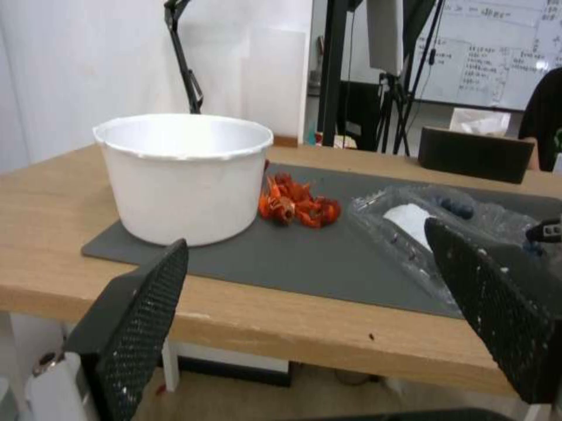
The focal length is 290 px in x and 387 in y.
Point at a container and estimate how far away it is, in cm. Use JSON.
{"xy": [186, 171], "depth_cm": 29.2}
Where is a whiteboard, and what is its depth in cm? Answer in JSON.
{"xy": [496, 47], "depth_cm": 207.8}
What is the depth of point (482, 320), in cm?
8.7
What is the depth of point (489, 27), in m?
2.049
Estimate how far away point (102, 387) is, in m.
0.065
